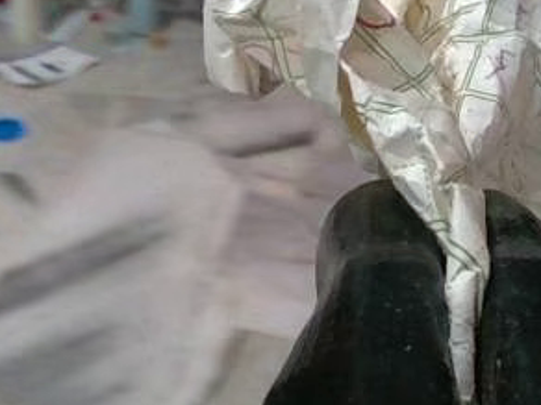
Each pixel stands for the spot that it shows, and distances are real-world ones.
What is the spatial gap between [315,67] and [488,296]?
3.5 centimetres

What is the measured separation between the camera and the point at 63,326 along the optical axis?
118.0cm

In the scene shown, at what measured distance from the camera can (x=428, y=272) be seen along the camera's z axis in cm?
6.6

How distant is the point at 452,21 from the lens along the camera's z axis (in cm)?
9.6

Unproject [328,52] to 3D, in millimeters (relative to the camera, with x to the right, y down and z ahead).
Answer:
(7, -17, 84)

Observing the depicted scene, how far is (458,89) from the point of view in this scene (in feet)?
0.297

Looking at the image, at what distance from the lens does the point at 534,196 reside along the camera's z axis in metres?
0.114

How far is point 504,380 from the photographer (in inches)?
2.35

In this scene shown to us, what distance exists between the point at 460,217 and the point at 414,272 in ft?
0.036

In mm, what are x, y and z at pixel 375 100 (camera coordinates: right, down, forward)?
(12, -11, 82)

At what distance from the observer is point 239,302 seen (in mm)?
1244

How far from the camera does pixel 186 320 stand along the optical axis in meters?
1.205

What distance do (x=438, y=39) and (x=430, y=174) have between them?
0.028 m

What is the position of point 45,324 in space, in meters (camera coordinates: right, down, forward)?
(-0.325, 0.177, 1.181)

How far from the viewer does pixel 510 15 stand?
0.097 metres

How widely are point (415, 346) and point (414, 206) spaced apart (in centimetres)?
2.1
